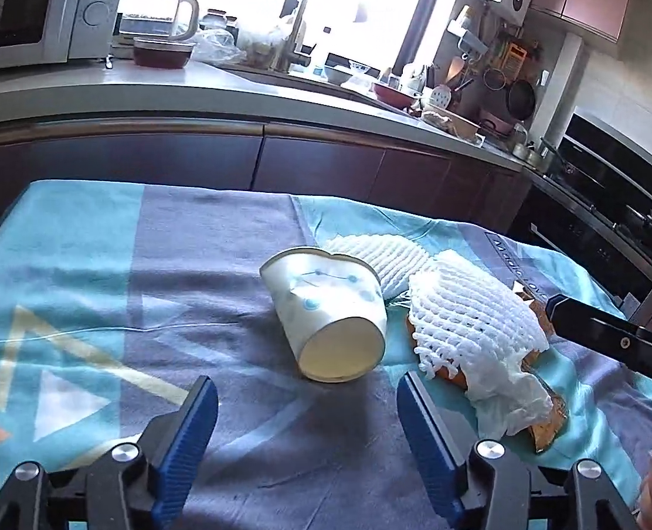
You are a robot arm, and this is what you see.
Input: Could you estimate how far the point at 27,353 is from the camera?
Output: 14.4 cm
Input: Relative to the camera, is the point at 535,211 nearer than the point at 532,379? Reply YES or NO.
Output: NO
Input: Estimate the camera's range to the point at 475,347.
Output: 20.2 cm
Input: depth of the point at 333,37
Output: 112.0 cm
